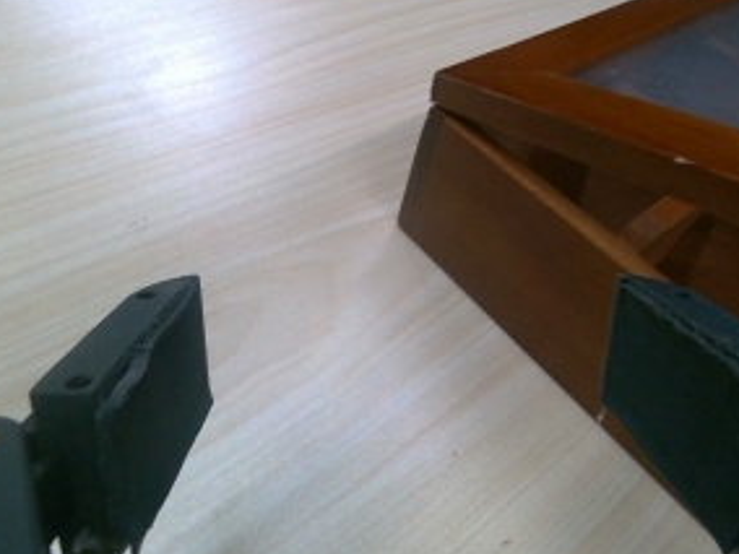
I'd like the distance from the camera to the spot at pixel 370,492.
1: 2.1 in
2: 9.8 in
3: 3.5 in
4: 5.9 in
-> 4
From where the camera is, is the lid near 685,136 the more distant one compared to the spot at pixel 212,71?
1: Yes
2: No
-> 2
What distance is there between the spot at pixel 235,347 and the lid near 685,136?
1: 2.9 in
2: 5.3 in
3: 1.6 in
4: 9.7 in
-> 2
